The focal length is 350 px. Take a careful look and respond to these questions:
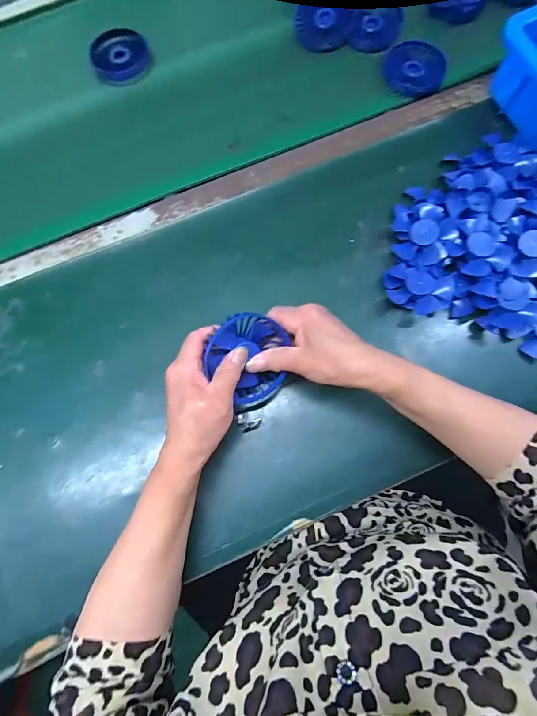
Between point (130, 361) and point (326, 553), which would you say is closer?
point (326, 553)

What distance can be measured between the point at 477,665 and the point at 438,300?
1.072 ft

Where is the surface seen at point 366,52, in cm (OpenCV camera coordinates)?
(14.0, -43.6, 49.9)

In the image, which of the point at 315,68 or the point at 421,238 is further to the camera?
the point at 315,68

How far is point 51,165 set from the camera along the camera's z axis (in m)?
0.51

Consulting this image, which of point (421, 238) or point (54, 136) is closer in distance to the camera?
point (421, 238)

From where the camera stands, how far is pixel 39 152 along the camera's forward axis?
50.0 cm

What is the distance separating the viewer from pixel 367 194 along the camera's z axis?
45.1cm

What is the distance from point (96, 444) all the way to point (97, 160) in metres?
0.42

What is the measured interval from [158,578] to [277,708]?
5.94 inches

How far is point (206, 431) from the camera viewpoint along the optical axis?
307 mm

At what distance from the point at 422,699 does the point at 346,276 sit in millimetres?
379

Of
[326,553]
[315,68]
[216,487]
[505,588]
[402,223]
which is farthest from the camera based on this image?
[315,68]

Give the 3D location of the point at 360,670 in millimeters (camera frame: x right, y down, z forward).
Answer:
(57, 194, 217)

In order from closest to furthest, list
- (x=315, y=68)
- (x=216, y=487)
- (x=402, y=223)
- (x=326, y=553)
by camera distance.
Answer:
(x=326, y=553) < (x=216, y=487) < (x=402, y=223) < (x=315, y=68)

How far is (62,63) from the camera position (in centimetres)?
53.3

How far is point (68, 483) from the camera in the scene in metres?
0.39

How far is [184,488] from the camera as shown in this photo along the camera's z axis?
314 mm

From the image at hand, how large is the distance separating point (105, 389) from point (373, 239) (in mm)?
378

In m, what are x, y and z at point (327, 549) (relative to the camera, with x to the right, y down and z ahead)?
(0.053, 0.173, 0.315)

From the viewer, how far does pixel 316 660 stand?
226mm

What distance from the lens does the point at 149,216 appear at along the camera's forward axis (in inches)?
18.03

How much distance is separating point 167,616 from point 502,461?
335mm
